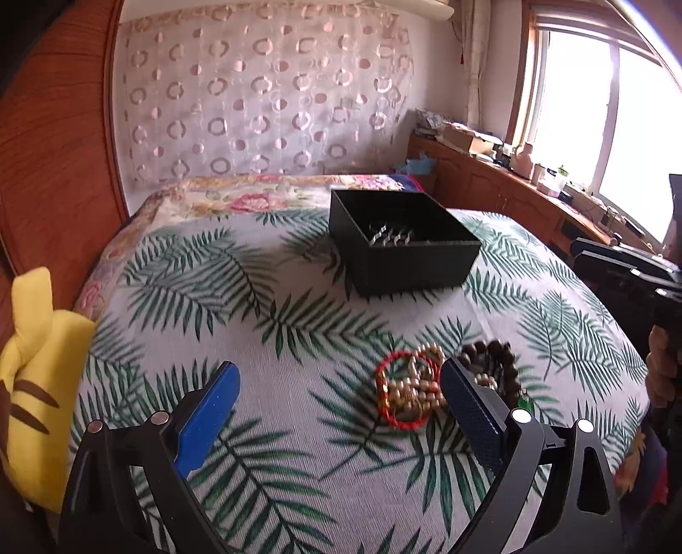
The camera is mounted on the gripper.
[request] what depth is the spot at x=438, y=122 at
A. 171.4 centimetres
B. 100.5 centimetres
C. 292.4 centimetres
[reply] A.
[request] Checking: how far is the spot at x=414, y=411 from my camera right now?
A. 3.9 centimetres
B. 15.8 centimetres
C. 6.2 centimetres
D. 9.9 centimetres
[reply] B.
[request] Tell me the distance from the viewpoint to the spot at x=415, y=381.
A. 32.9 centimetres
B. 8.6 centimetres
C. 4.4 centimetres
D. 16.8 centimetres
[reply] D.
